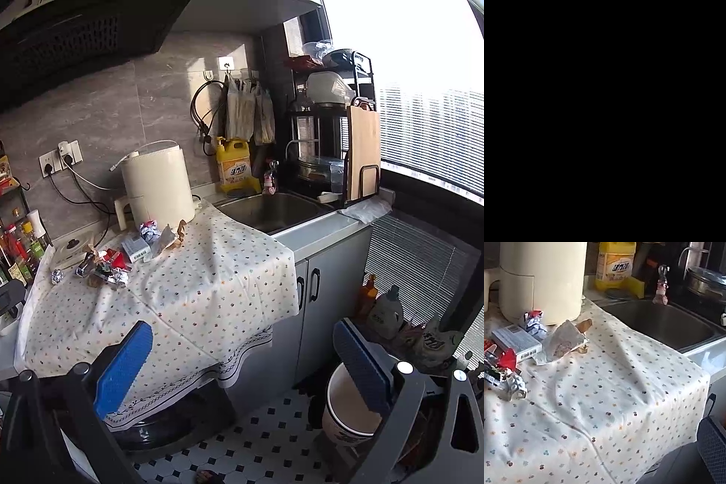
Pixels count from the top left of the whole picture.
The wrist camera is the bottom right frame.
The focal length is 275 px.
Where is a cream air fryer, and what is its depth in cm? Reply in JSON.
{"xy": [543, 272], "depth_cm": 60.1}
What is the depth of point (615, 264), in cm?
93.7
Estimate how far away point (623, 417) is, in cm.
42.9
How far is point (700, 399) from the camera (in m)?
0.561
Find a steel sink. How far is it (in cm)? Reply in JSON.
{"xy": [667, 323], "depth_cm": 94.6}
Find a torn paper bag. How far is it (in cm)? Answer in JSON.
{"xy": [563, 341], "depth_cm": 56.8}
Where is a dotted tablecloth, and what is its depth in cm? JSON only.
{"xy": [543, 414], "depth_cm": 41.5}
